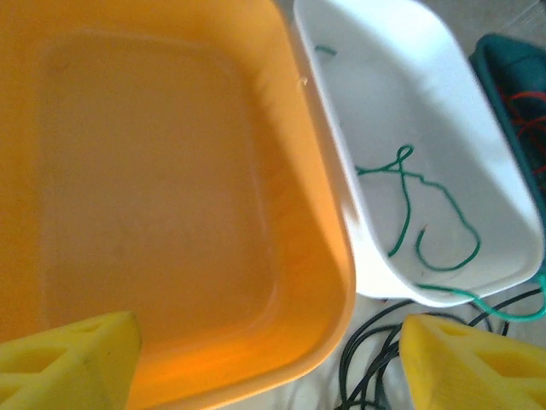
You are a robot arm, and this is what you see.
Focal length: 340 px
[request] what depth is pixel (x=159, y=329) at
In centimeters, please.
[reply] 18.2
[request] what depth is pixel (x=339, y=42) at
In centimeters, please.
[reply] 30.5
[request] What's the distance between pixel (x=159, y=329) and pixel (x=437, y=174)? In centimeters, please.
[reply] 26.5
